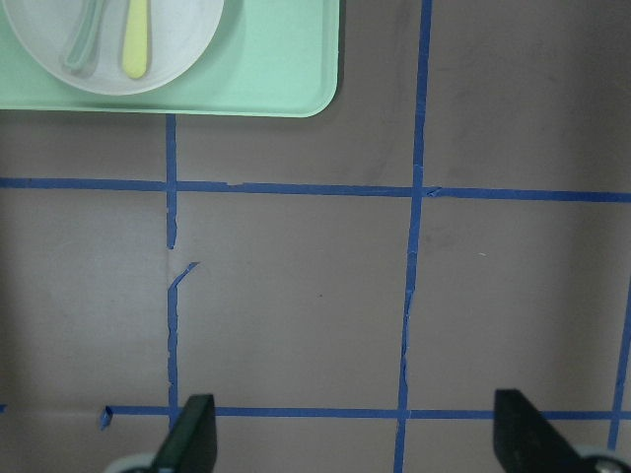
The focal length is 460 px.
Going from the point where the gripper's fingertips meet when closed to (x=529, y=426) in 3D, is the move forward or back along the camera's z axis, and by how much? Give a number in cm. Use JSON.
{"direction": "back", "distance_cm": 3.9}

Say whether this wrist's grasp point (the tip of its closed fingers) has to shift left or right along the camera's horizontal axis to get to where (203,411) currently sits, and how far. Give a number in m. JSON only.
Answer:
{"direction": "left", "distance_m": 0.045}

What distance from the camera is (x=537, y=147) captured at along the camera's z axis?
454 mm

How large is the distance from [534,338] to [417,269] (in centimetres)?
14.7

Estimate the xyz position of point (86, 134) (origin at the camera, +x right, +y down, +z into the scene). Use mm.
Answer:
(-222, -100, 440)

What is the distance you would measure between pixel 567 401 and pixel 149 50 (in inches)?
21.89

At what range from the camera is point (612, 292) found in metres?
0.476

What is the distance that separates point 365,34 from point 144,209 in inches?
10.70

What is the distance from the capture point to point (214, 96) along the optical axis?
435 millimetres

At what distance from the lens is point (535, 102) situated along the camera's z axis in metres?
0.448

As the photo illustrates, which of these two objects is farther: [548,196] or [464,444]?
[464,444]

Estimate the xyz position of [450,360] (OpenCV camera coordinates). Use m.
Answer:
(0.140, 0.128, 0.481)

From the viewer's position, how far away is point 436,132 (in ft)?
1.473

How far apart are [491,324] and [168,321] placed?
1.095 ft

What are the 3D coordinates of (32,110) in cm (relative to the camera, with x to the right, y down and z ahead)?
(-27.2, -12.2, 43.5)

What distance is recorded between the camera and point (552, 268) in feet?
1.544

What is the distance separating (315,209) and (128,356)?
244 millimetres

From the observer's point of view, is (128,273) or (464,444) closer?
(128,273)

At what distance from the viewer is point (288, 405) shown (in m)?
0.482

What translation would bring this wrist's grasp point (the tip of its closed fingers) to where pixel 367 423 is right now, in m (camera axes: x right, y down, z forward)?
(0.042, 0.140, 0.327)

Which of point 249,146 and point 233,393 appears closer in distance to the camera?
point 249,146

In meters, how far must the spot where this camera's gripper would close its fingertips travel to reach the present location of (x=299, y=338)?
0.317

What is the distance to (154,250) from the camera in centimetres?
45.6

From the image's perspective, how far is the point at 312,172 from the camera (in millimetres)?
451

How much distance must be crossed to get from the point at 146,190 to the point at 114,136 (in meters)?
0.059
